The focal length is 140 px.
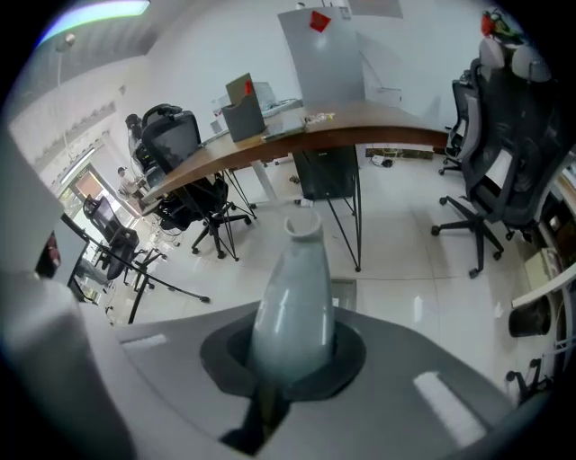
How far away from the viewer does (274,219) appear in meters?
1.186

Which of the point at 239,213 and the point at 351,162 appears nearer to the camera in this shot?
the point at 351,162

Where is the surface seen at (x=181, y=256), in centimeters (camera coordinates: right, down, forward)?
(-117.2, 28.0, 123.4)

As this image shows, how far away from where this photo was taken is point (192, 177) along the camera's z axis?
0.294m

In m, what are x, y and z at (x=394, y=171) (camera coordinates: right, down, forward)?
(1.135, -0.647, 1.189)

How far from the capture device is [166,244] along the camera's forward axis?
58.24 inches

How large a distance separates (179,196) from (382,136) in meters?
0.996

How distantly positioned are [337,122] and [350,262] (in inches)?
29.81

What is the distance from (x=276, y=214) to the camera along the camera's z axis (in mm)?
1218

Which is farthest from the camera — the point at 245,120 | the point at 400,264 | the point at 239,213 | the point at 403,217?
the point at 239,213

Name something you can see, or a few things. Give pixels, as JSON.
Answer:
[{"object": "pale handle", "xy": [293, 296]}]

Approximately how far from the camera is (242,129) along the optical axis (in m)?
0.283

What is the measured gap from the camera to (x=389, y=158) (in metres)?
1.294

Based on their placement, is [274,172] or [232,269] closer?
[232,269]

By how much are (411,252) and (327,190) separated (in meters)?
0.774

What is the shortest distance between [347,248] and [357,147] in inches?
43.82

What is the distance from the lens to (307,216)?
1.103 m

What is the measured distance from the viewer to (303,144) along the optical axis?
7.62 inches
